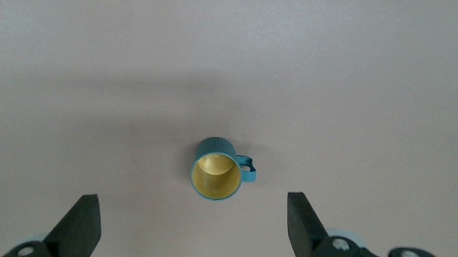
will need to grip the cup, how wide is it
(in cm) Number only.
9.1
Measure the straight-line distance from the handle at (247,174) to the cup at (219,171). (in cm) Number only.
8.9
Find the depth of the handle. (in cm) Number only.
51.4
